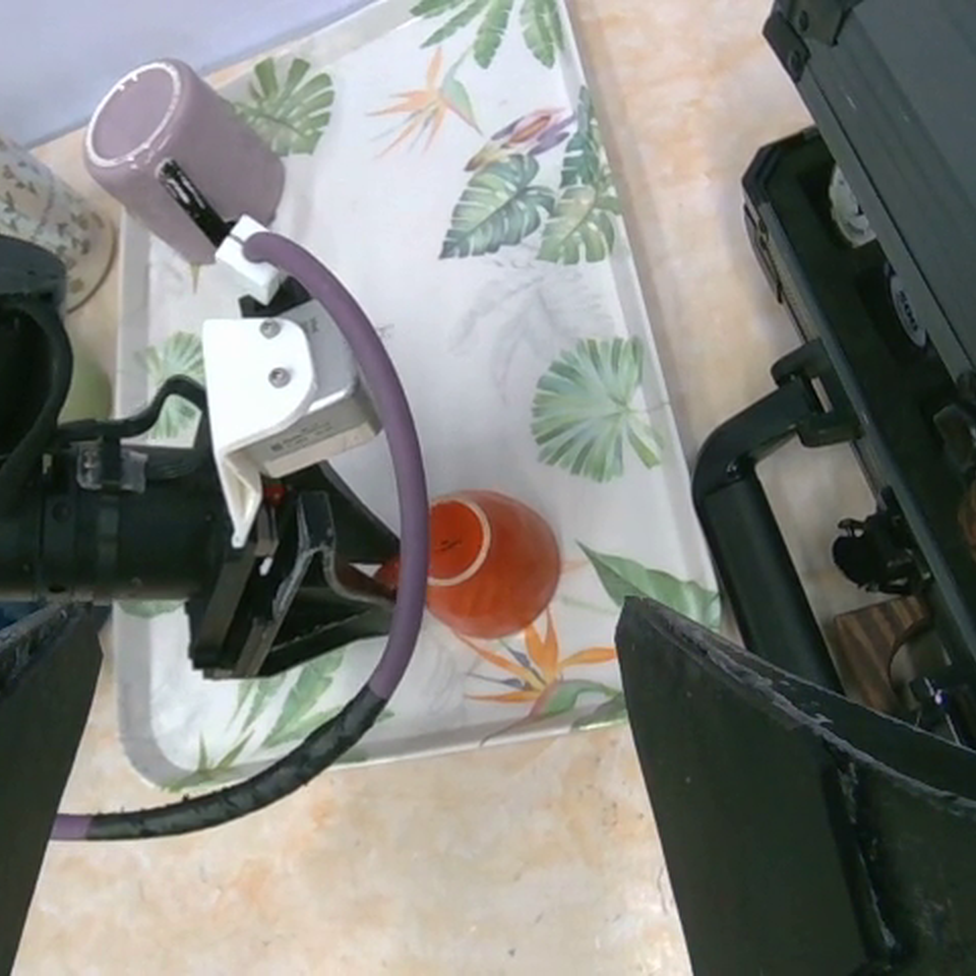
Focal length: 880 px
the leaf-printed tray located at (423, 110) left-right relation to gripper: right
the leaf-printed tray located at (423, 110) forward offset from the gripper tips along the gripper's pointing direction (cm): 42
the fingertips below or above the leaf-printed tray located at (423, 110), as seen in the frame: below
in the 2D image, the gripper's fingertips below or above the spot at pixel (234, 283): below
